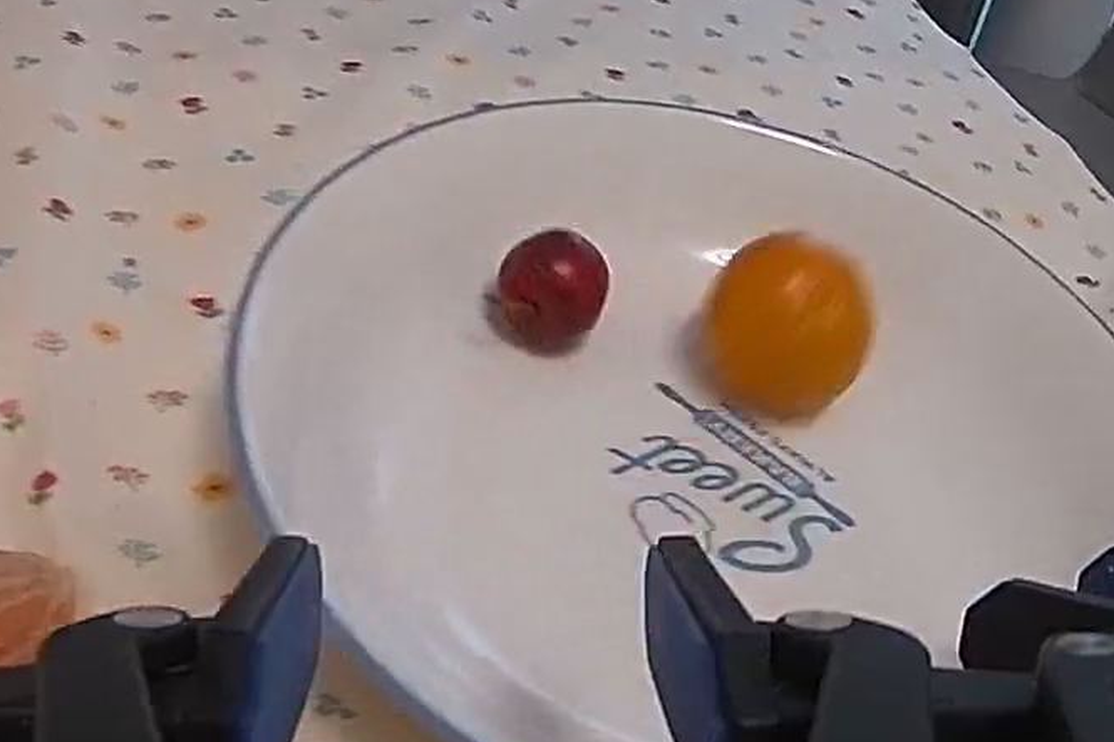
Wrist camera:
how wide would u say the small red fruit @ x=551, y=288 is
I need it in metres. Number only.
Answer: 0.025
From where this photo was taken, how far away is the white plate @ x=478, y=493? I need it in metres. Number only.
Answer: 0.247
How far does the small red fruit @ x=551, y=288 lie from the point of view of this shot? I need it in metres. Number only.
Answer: 0.273
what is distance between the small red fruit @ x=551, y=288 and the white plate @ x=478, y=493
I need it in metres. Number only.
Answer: 0.050
